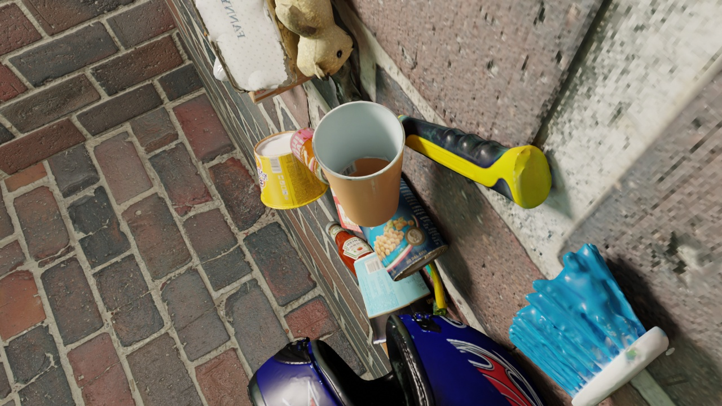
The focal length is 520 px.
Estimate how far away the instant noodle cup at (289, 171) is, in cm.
100.4
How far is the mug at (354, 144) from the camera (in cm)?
48.5
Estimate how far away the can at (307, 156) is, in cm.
83.8
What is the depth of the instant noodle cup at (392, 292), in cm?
74.2
